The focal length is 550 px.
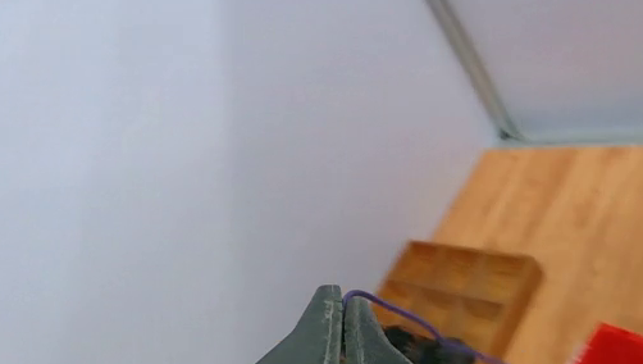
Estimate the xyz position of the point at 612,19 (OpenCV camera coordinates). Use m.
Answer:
(0.458, -0.254, 0.870)

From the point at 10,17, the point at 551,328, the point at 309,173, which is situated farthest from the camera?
the point at 309,173

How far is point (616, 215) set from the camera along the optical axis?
2.742 ft

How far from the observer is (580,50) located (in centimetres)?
94.4

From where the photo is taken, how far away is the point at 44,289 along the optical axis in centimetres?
65.6

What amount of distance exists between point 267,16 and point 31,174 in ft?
1.290

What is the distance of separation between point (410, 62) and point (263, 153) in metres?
0.354

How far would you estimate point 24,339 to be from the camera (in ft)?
2.107

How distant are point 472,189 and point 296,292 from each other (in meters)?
0.435

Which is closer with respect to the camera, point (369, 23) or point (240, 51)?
point (240, 51)

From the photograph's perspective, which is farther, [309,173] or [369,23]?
[369,23]

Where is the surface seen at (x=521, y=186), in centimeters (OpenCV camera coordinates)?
(37.1, 0.9, 101.1)

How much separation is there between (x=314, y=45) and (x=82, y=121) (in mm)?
372

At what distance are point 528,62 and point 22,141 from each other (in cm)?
83.4

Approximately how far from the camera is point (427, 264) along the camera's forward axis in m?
0.978

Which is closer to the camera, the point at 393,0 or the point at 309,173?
the point at 309,173

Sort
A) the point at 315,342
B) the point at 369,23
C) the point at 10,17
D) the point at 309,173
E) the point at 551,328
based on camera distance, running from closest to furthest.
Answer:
1. the point at 315,342
2. the point at 10,17
3. the point at 551,328
4. the point at 309,173
5. the point at 369,23

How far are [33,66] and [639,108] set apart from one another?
0.935 m

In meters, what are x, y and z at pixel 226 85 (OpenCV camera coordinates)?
(-0.133, -0.134, 0.801)

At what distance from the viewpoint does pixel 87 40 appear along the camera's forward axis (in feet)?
2.266

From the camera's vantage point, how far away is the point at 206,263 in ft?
2.563

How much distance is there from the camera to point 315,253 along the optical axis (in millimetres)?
898

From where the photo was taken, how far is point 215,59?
79.2 cm
